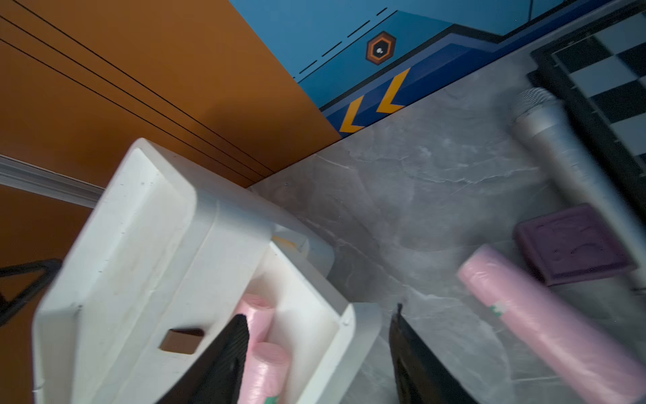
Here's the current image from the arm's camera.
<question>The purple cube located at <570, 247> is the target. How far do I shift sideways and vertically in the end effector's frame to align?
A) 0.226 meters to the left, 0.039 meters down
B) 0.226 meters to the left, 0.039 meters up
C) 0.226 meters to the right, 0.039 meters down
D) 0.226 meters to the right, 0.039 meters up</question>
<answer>C</answer>
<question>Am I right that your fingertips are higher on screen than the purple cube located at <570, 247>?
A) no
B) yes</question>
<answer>A</answer>
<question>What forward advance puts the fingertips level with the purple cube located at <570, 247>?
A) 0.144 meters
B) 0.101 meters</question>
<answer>B</answer>
